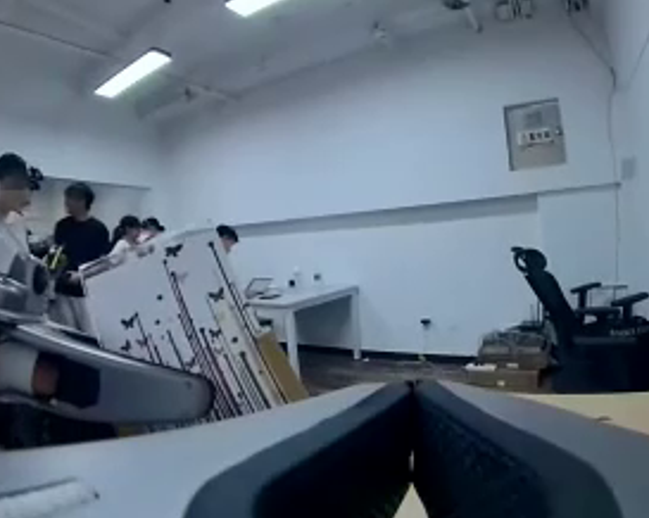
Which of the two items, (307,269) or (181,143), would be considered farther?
(181,143)

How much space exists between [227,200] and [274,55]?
1.750m

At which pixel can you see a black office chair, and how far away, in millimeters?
(614,312), 1455 millimeters

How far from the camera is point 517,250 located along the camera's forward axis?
1949 millimetres

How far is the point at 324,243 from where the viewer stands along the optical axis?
11.901 feet

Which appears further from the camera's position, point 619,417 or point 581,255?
point 581,255

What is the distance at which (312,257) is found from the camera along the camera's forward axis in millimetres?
3728

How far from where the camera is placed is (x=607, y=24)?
1700 millimetres

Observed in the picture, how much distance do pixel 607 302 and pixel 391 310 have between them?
1832 millimetres

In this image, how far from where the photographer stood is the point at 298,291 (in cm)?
349.2

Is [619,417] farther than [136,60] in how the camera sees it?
No

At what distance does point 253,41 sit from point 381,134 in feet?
5.151

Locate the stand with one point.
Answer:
(141,312)

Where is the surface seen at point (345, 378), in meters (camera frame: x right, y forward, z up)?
(0.154, 2.994, -0.996)

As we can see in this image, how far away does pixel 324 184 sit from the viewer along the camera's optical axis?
347.2 centimetres

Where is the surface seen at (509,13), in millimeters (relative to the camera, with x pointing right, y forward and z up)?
(1396, 2190, 1957)

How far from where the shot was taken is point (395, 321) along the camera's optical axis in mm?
3260

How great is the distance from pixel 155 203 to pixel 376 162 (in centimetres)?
345.8

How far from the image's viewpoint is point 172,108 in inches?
172.23
